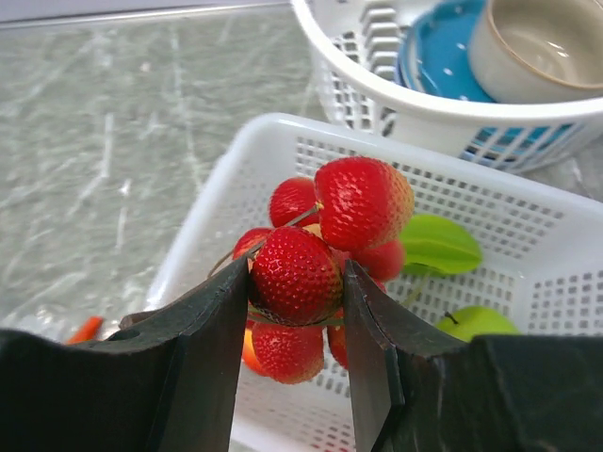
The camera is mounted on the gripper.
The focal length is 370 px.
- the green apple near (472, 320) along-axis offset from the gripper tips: 5.5 centimetres.
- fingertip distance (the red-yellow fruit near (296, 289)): 2.1 centimetres.
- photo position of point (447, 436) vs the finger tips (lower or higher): Lower.
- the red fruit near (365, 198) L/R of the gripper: Right.
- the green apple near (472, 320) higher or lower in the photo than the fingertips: Lower.
